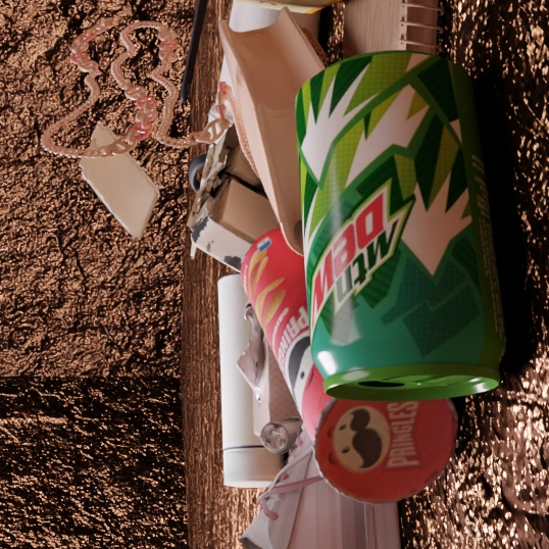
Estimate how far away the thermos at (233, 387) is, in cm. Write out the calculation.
Edge pixels: (237, 273), (246, 487)
Real span across the line of sight ≈ 23.6 cm
Span in pixels = sqrt((246 - 237)^2 + (487 - 273)^2) = 214 px
Focal length ≈ 940 px
Depth = focal length * real span / span in pixels = 940 * 23.6 / 214 = 103.7 cm
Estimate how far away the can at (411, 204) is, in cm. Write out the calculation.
Edge pixels: (381, 51), (414, 400)
Real span across the line of sight ≈ 15.8 cm
Span in pixels = sqrt((414 - 381)^2 + (400 - 51)^2) = 351 px
Depth = focal length * real span / span in pixels = 940 * 15.8 / 351 = 42.3 cm
